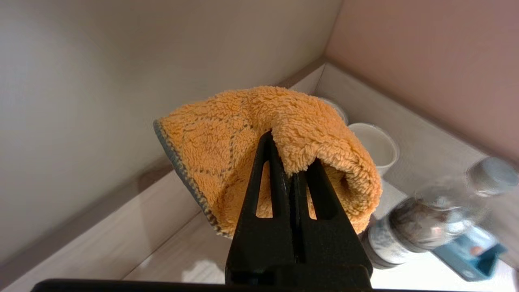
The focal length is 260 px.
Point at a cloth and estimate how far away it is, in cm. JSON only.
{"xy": [226, 146], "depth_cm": 12.8}
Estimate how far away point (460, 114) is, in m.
0.367
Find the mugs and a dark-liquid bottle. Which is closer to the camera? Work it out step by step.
Mugs: at (375, 146), depth ≈ 41.8 cm
Dark-liquid bottle: at (417, 222), depth ≈ 30.0 cm
Compare the depths: 30.0 < 41.8
Closer: dark-liquid bottle
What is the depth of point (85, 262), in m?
0.258
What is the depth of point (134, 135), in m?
0.230
